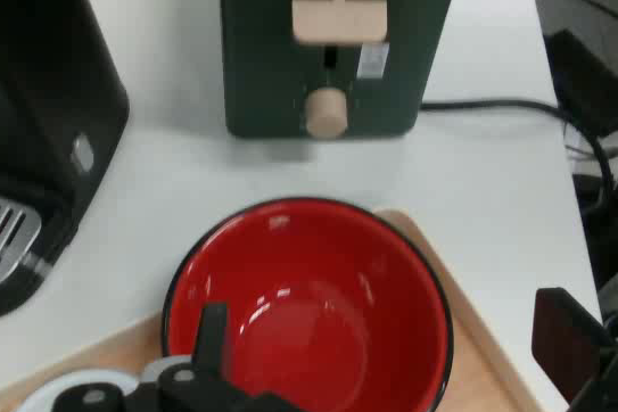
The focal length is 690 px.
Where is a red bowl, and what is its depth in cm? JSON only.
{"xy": [307, 303], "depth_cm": 42.5}
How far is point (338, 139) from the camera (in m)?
0.493
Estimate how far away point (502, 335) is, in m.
0.427
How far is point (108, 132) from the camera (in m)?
0.470
